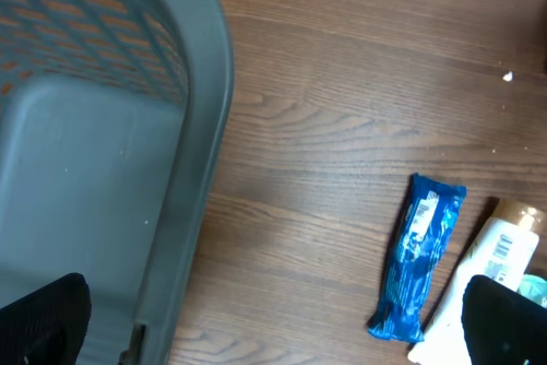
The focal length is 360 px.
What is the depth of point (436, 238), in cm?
38.2
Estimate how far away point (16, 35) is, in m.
0.29
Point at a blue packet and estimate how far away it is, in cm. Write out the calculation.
Location: (436, 202)
Edge pixels: (393, 339), (439, 184)
Size in the image = √((439 - 393)² + (339 - 184)²) = 162 px
Physical size ≈ 17.8 cm
Distance from the camera = focal length × physical size / size in the image = 360 × 17.8 / 162 = 39.6 cm
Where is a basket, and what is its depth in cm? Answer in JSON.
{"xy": [74, 55], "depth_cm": 31.3}
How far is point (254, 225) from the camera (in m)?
0.41
